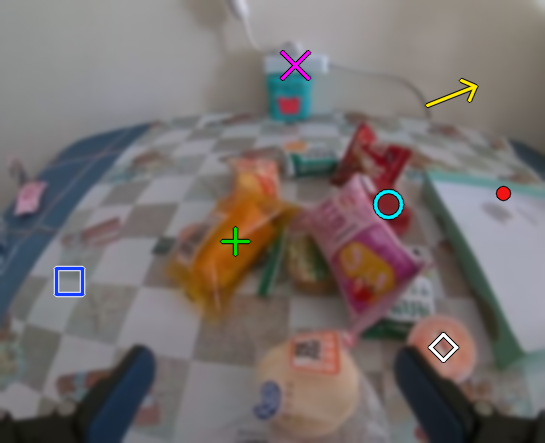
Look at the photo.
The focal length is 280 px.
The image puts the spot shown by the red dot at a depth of 0.30 m.
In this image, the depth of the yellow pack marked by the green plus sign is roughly 0.21 m.
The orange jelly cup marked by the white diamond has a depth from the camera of 0.13 m.
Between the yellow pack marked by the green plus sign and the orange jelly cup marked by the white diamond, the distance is 0.16 m.
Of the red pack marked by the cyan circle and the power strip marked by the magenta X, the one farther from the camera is the power strip.
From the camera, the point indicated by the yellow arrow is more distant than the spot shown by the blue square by 0.23 m.
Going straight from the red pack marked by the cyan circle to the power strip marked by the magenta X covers 0.36 m.
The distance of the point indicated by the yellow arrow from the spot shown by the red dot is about 0.34 m.
